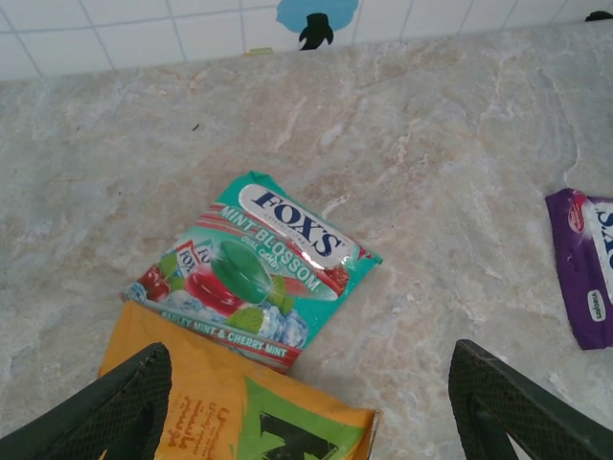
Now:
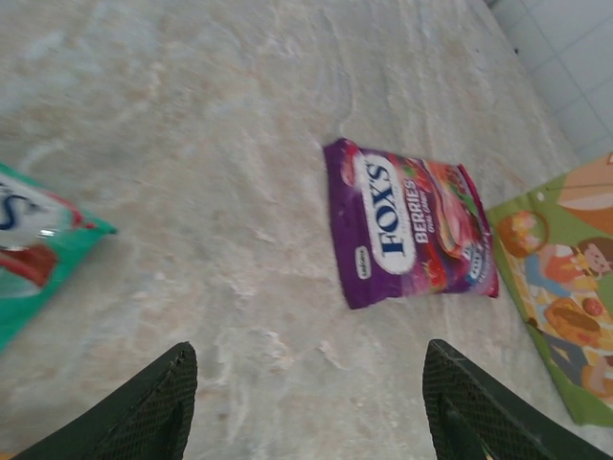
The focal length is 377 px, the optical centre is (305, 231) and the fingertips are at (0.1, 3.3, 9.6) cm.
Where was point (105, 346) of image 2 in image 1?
[375, 343]
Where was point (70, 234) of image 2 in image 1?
[357, 261]
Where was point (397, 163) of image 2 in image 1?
out of view
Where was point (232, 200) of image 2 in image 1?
[464, 242]
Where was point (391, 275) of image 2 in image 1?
out of view
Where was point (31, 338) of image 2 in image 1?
[329, 329]
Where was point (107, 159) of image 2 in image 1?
[372, 209]
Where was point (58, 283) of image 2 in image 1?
[346, 294]
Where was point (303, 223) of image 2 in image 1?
[528, 264]
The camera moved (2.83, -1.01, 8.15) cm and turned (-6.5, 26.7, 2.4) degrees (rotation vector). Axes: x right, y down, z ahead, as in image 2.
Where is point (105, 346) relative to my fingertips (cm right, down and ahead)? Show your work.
Same point in image 1: (375, 343)
Lens distortion: small
Corrected for the turn = (375, 343) rotated by (6.5, -26.7, -2.4) degrees = (200, 300)
Disparity in x = 200 - 105 = 95 px
Pixels from centre = 200 - 305 = -105 px
Depth = (focal length · move right - pixels from centre · move ahead) / disparity = (377 · 2.83 - (-105) · 8.15) / 95 = (1066.91 - (-855.75)) / 95 = 1922.66 / 95 = 20.2 cm
Right of the camera = (x - centre x) · depth / focal length = (105 - 305) · 20.2 / 377 = -10.7 cm
Down from the camera = (y - centre y) · depth / focal length = (346 - 231) · 20.2 / 377 = 6.2 cm
From the fingertips = (right, down, depth) - fingertips = (-10.7, 6.2, 20.2) - (0.1, 3.3, 9.6) = (-10.8, 2.9, 10.6) cm
Would the fingertips close on that exact spot? no
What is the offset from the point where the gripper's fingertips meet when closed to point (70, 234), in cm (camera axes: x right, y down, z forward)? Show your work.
Same point in image 1: (357, 261)
Lens distortion: small
Corrected for the turn = (357, 261) rotated by (6.5, -26.7, -2.4) degrees = (177, 219)
Disparity in x = 177 - 70 = 107 px
Pixels from centre = 177 - 305 = -128 px
Depth = (focal length · move right - pixels from centre · move ahead) / disparity = (377 · 2.83 - (-128) · 8.15) / 107 = (1066.91 - (-1043.2)) / 107 = 2110.11 / 107 = 19.7 cm
Right of the camera = (x - centre x) · depth / focal length = (70 - 305) · 19.7 / 377 = -12.3 cm
Down from the camera = (y - centre y) · depth / focal length = (234 - 231) · 19.7 / 377 = 0.2 cm
From the fingertips = (right, down, depth) - fingertips = (-12.3, 0.2, 19.7) - (0.1, 3.3, 9.6) = (-12.4, -3.1, 10.1) cm
Would the fingertips close on that exact spot? no
